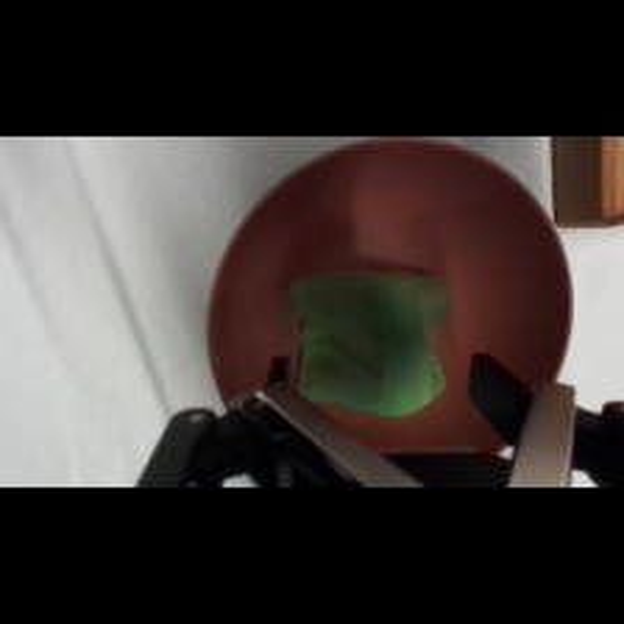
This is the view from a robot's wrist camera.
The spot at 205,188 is 0 cm above the table.
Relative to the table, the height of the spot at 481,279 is 2 cm.
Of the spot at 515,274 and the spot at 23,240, the spot at 23,240 is lower.
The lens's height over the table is 21 cm.
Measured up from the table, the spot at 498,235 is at 4 cm.
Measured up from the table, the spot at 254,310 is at 3 cm.
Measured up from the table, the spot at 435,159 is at 5 cm.
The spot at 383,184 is 3 cm above the table.
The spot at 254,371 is 3 cm above the table.
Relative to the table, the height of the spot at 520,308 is 4 cm.
